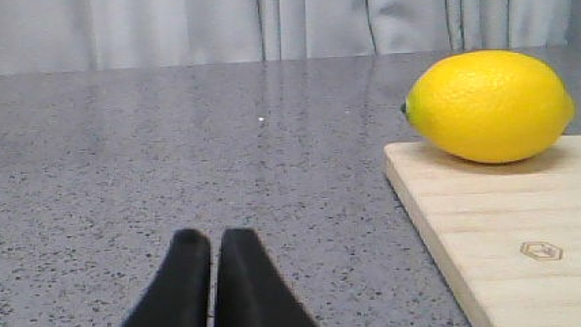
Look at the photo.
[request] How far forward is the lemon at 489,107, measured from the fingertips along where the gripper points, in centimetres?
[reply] Approx. 23.8 cm.
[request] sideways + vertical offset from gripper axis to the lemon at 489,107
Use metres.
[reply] 0.152 m right / 0.067 m down.
